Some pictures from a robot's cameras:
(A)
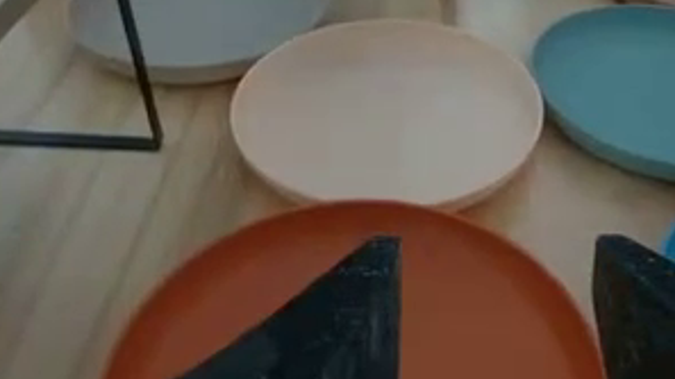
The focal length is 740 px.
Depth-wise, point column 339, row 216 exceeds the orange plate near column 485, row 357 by 50 mm.
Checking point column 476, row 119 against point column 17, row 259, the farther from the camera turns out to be point column 476, row 119.
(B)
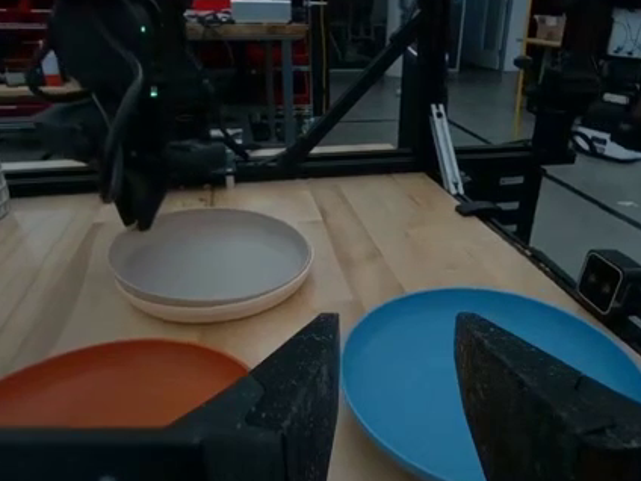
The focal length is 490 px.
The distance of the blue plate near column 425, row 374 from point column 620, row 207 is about 3036 mm.
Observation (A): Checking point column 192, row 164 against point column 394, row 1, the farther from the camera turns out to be point column 394, row 1.
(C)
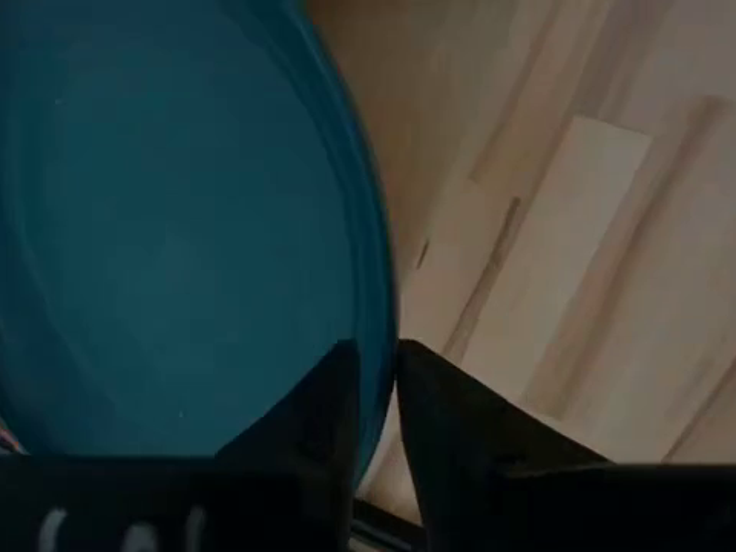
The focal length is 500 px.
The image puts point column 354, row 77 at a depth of 284 mm.
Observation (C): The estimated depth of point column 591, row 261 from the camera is 284 mm.
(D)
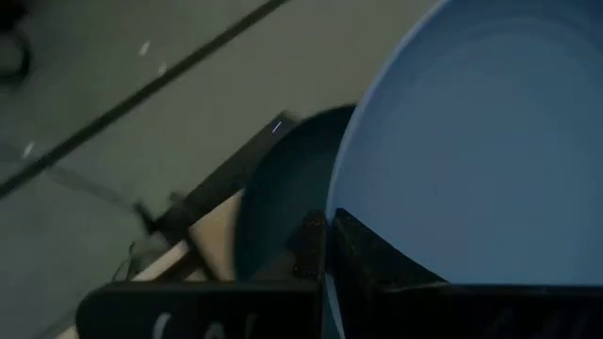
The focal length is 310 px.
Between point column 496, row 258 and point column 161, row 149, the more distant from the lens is point column 161, row 149.
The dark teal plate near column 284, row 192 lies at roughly 285 mm from the camera.
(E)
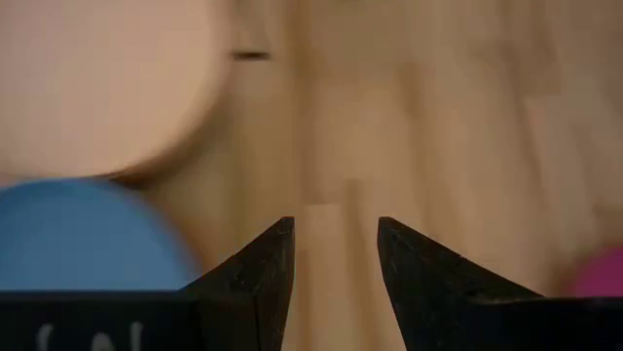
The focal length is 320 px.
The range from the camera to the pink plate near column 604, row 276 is 317 mm.
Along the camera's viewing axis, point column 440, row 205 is 359 mm out.
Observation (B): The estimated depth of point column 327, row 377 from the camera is 85 mm.
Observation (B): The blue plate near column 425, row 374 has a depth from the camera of 342 mm.
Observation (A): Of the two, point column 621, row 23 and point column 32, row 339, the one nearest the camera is point column 32, row 339.
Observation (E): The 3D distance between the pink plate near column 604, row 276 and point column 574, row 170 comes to 115 mm.
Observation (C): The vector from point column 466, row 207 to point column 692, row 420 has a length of 180 mm.
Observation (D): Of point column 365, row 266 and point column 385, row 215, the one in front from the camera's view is point column 365, row 266.
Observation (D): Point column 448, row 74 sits 123 mm from the camera.
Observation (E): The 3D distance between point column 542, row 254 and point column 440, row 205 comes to 118 mm.
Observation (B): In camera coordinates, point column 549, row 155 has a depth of 828 mm.
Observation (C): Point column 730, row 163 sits 255 mm from the camera.
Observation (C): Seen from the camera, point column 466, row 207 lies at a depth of 291 mm.
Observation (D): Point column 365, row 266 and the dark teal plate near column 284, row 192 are 220 mm apart.
